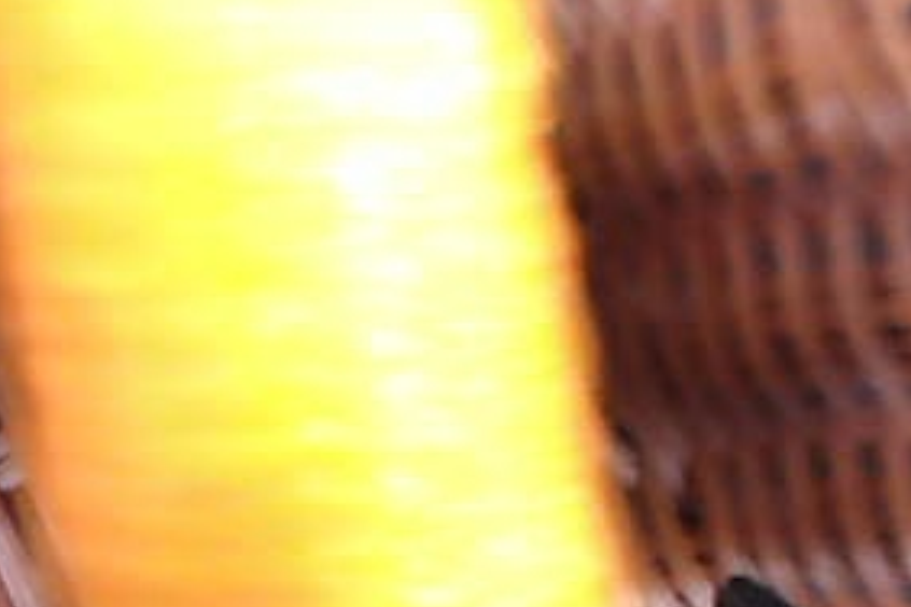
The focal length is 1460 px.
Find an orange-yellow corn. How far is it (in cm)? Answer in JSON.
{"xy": [243, 37], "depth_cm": 9.9}
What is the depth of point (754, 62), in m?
0.126
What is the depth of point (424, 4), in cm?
10.3
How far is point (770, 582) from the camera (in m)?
0.147
